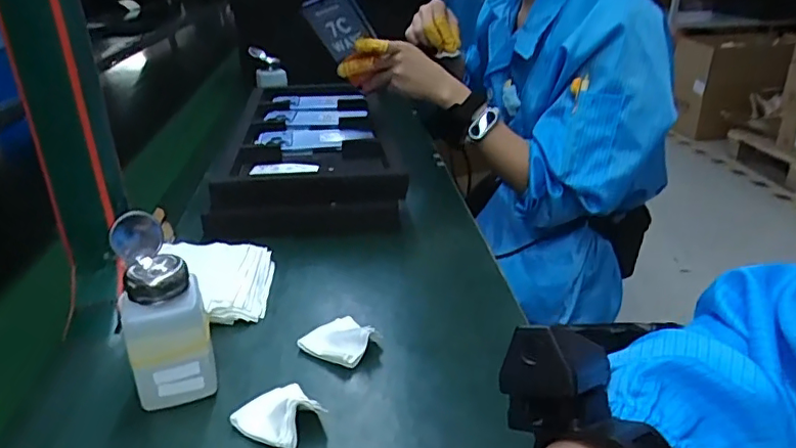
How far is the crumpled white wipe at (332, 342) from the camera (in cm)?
46.9
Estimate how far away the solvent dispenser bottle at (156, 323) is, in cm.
40.0
